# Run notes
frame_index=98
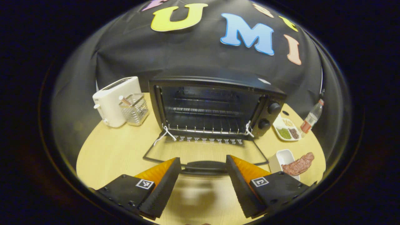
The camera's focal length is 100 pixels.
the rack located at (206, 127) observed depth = 310 mm
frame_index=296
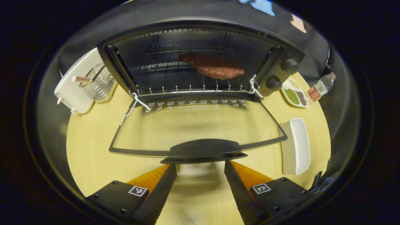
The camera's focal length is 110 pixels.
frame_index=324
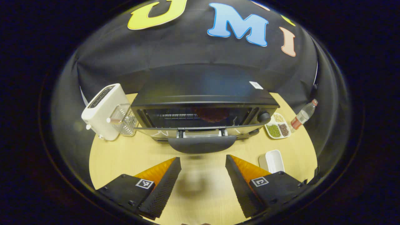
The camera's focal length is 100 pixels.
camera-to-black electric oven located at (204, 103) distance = 187 mm
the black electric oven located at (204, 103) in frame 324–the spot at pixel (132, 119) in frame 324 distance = 317 mm
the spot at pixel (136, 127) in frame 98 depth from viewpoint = 337 mm
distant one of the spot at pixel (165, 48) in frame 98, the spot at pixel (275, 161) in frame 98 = the spot at pixel (165, 48) in frame 98
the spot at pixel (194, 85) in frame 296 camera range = 222 mm
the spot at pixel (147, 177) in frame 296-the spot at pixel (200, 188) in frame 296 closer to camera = the spot at pixel (147, 177) in frame 296
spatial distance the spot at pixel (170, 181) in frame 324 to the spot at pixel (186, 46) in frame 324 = 537 mm
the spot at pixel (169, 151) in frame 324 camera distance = 301 mm
